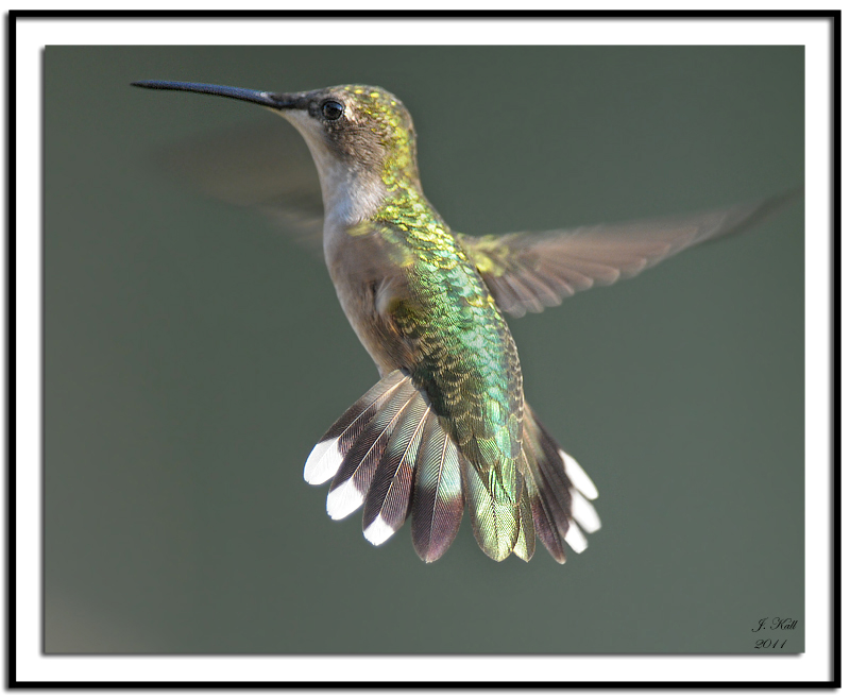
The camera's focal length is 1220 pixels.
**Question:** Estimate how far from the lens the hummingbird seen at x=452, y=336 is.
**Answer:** 172 millimeters

